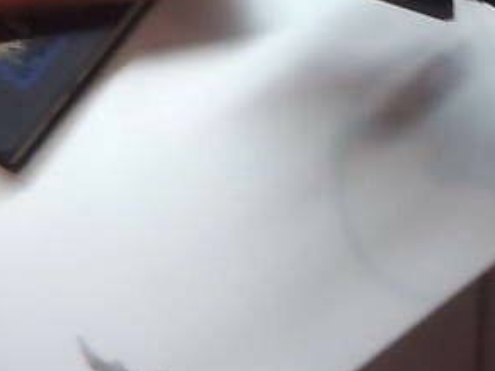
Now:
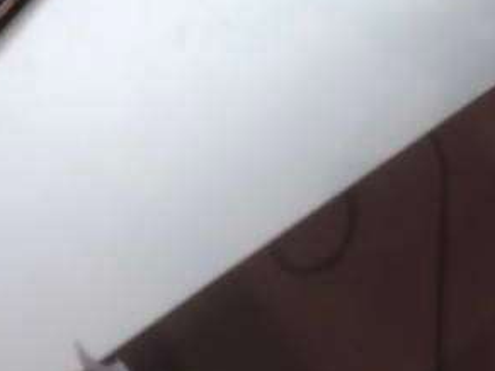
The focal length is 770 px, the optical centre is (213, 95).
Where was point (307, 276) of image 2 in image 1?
hidden
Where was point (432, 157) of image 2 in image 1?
hidden
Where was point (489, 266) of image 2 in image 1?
out of view
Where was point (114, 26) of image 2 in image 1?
[173, 121]
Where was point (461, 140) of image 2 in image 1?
out of view
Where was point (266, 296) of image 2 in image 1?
hidden
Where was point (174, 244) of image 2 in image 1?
out of view
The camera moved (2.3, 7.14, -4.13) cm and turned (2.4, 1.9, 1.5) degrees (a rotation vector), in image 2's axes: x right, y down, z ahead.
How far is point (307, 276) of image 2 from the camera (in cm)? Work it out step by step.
Same point in image 1: hidden, so can't triangulate
Estimated depth: about 116.4 cm
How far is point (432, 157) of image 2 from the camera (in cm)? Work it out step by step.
Same point in image 1: hidden, so can't triangulate
Estimated depth: about 128.4 cm
